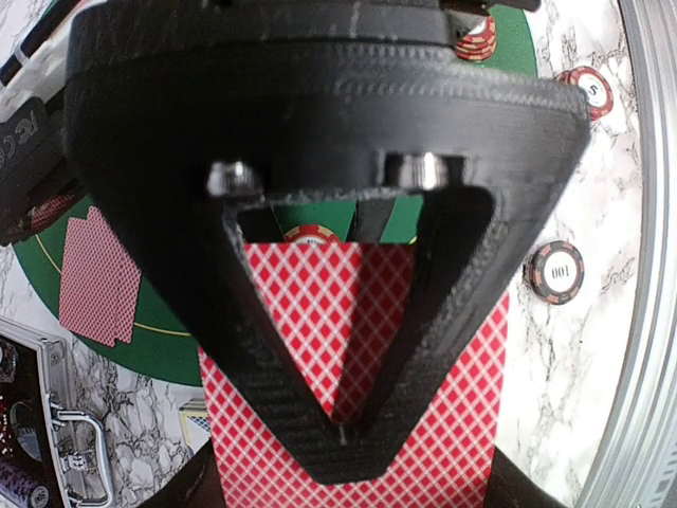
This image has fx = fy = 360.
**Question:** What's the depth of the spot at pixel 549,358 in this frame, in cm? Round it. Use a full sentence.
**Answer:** The range from the camera to the spot at pixel 549,358 is 21 cm.

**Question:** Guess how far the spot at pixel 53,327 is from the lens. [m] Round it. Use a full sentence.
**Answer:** The estimated depth of the spot at pixel 53,327 from the camera is 0.23 m.

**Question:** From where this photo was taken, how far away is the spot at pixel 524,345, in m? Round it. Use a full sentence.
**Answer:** The z-distance from the camera to the spot at pixel 524,345 is 0.21 m.

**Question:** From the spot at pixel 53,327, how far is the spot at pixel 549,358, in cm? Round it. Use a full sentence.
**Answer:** Between the spot at pixel 53,327 and the spot at pixel 549,358, the distance is 38 cm.

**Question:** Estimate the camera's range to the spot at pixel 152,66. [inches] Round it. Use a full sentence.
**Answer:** The estimated depth of the spot at pixel 152,66 from the camera is 1 in.

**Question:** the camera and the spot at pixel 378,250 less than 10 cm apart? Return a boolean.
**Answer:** true

